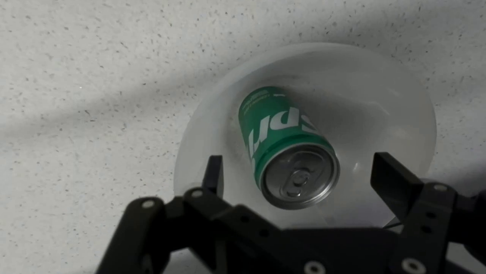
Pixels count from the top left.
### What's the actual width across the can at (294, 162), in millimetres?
51

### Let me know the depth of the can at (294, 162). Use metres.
0.176

